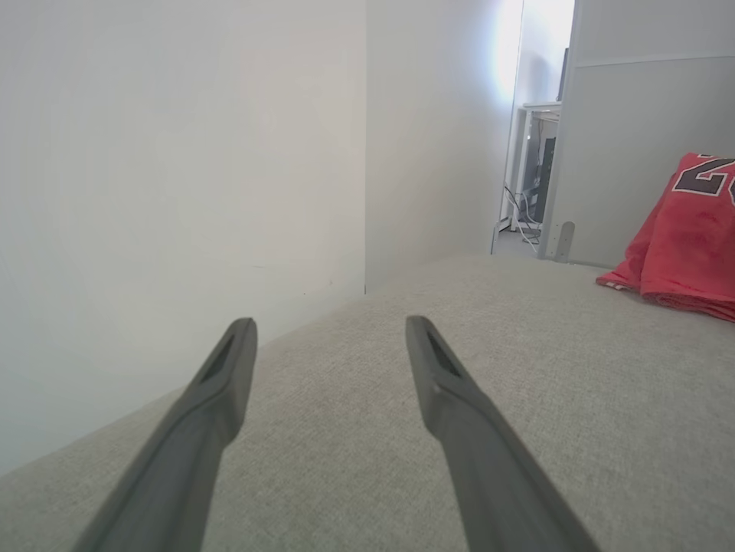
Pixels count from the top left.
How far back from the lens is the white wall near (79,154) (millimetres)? 288 mm, roughly.
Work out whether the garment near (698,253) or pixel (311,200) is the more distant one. Pixel (311,200).
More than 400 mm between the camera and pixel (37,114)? no
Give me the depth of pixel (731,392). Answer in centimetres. Pixel (731,392) sits about 24.4 cm away.
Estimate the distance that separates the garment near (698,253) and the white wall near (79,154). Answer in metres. approx 0.597 m
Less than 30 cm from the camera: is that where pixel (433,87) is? no
